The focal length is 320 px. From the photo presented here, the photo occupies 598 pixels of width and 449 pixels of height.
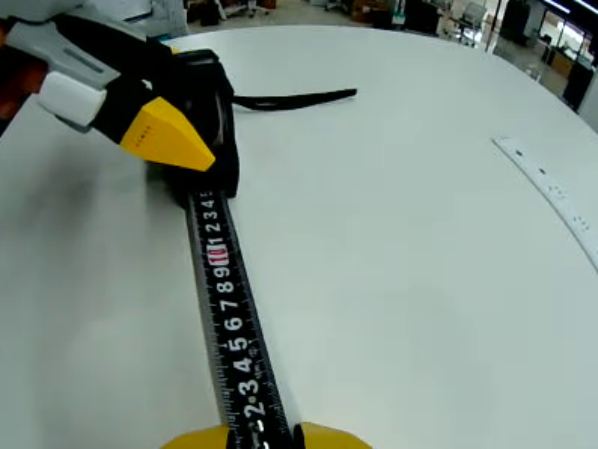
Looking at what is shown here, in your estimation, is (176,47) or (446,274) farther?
(176,47)

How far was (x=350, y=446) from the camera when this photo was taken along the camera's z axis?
78mm

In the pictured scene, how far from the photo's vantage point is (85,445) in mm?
93

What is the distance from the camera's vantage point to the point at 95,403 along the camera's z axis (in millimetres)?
108

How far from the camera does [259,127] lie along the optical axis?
26.1 centimetres

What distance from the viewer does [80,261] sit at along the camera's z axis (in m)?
0.160

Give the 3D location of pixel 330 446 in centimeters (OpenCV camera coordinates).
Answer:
(1.1, 6.6, 7.9)

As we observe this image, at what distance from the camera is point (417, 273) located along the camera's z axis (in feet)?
0.566

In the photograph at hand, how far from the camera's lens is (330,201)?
0.205m

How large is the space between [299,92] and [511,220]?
23.3 cm

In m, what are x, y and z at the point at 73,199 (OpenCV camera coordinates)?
(-0.167, -0.026, 0.195)

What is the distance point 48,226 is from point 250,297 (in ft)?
0.535

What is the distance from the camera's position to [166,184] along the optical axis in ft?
0.678

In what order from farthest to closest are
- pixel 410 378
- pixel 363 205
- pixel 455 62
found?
1. pixel 455 62
2. pixel 363 205
3. pixel 410 378

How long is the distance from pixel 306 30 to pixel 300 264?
0.523m

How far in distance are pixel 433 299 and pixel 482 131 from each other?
0.825 ft

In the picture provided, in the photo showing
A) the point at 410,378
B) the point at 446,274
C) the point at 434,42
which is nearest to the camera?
the point at 410,378

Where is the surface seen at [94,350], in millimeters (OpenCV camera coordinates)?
(-102, 59, 125)

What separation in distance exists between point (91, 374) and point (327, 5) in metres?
5.142

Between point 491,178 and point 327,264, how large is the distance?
18.9cm

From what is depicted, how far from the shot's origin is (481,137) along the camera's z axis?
0.300m

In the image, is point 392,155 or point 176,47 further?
point 176,47

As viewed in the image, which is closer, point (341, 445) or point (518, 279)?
point (341, 445)
